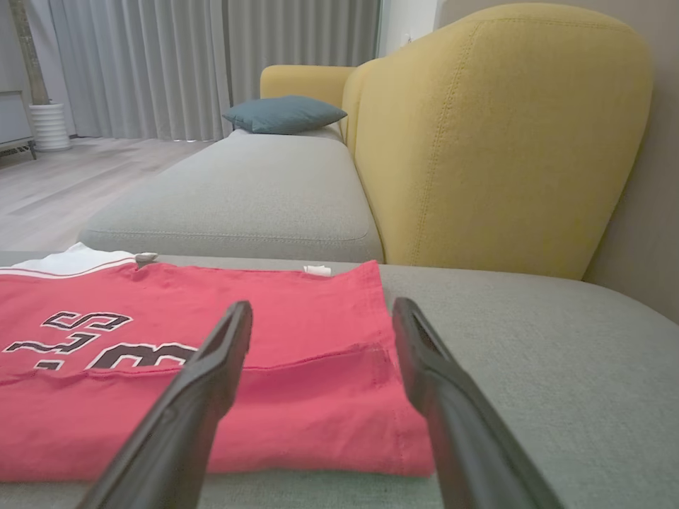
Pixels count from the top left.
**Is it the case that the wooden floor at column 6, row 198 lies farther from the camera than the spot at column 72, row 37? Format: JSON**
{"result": false}

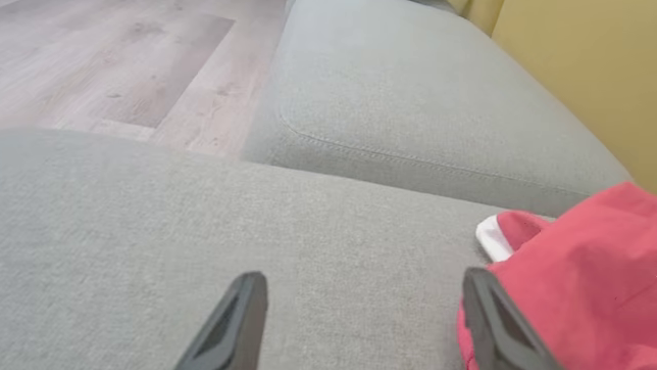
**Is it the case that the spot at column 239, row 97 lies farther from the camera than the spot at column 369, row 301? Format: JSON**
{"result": true}

